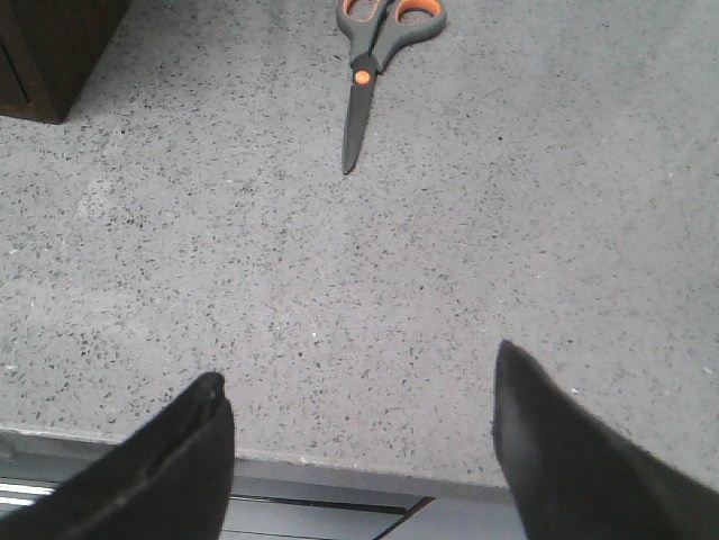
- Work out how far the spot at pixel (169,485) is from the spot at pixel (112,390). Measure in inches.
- 7.2 inches
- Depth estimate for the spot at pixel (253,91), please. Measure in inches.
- 14.1 inches
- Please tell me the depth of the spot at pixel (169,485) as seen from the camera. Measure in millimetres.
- 82 millimetres
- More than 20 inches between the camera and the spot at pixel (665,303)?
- nope
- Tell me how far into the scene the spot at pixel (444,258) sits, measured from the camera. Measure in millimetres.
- 306 millimetres
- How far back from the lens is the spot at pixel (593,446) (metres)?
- 0.081 metres
